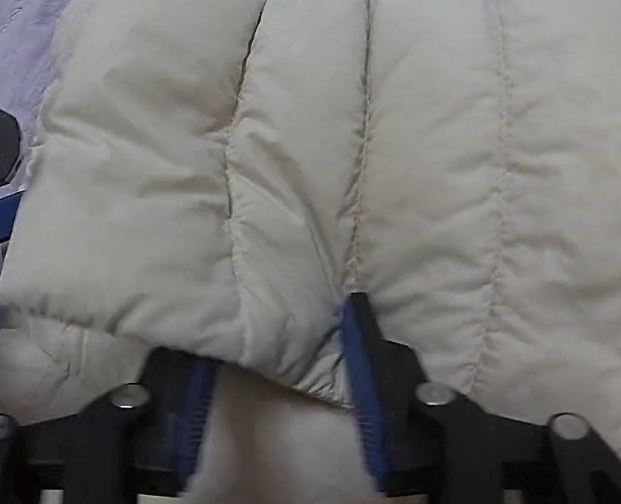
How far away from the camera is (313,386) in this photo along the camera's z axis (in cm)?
12.7

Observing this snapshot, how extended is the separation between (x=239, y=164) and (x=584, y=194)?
91 millimetres

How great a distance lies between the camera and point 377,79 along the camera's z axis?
12.6 cm

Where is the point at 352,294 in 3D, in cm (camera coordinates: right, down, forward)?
(1.1, 1.1, 12.2)

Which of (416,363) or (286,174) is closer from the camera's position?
(416,363)

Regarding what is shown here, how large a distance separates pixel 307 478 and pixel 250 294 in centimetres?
6.3

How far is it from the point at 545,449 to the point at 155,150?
112 mm

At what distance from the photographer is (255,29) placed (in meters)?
0.13

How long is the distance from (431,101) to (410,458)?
8.9cm

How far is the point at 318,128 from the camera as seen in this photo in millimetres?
123

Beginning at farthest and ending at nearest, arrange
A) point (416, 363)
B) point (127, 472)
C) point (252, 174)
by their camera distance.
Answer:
1. point (252, 174)
2. point (416, 363)
3. point (127, 472)

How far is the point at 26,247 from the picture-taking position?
102mm

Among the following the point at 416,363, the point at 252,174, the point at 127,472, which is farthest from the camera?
the point at 252,174

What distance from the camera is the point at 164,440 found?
0.08 meters

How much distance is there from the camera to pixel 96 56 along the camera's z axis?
111 millimetres

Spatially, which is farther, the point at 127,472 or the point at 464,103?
the point at 464,103

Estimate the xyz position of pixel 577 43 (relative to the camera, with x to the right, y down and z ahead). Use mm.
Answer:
(76, -55, 104)

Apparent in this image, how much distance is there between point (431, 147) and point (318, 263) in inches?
1.69

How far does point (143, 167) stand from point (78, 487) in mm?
80

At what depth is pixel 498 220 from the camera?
106mm

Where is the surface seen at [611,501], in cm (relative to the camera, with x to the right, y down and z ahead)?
(5.1, 4.4, 5.7)

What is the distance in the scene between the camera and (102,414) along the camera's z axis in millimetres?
74

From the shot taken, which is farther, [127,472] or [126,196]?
[126,196]
